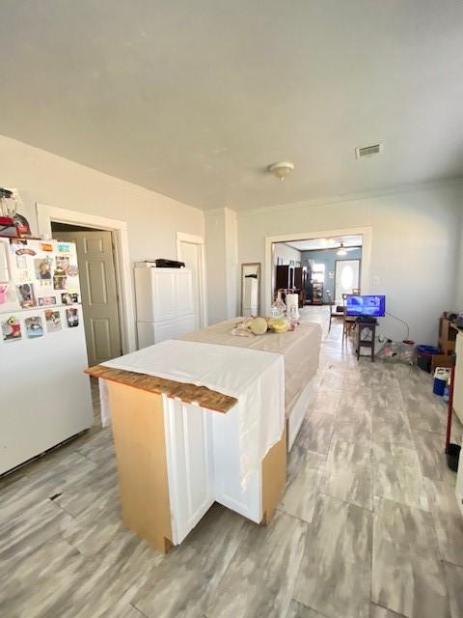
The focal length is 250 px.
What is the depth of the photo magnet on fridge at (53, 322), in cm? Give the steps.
Opposite edges: (51, 309), (51, 332)
Physical span ≈ 17.4 cm
Span in pixels = 332 - 309 = 23 px
Depth = focal length * physical span / span in pixels = 250 * 17.4 / 23 = 189.1 cm
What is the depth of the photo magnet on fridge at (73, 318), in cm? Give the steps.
Opposite edges: (71, 307), (73, 327)
Physical span ≈ 17.3 cm
Span in pixels = sqrt((73 - 71)^2 + (327 - 307)^2) = 20 px
Depth = focal length * physical span / span in pixels = 250 * 17.3 / 20 = 216.2 cm
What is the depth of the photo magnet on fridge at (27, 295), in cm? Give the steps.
Opposite edges: (24, 283), (28, 307)
Physical span ≈ 17.6 cm
Span in pixels = sqrt((28 - 24)^2 + (307 - 283)^2) = 24 px
Depth = focal length * physical span / span in pixels = 250 * 17.6 / 24 = 183.3 cm
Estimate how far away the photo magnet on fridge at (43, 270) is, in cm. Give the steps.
Opposite edges: (43, 258), (43, 280)
Physical span ≈ 16.1 cm
Span in pixels = 280 - 258 = 22 px
Depth = focal length * physical span / span in pixels = 250 * 16.1 / 22 = 183.0 cm
